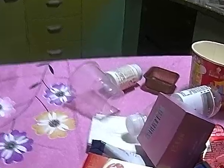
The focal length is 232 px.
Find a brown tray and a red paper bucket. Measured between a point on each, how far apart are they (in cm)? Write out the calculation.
Brown tray: pixel (161, 78), depth ≈ 49.4 cm
Red paper bucket: pixel (220, 76), depth ≈ 39.0 cm
Offset across the image ≈ 9.1 cm
Depth offset = 49.4 - 39.0 = 10.4 cm
Straight-line distance = sqrt(offset across the image^2 + depth offset^2) = sqrt(9.1^2 + 10.4^2) = 13.8 cm
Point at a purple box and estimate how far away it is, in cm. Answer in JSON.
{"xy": [175, 138], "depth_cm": 26.2}
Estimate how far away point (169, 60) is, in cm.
58.1
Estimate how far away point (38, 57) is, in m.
1.96
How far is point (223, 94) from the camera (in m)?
0.41
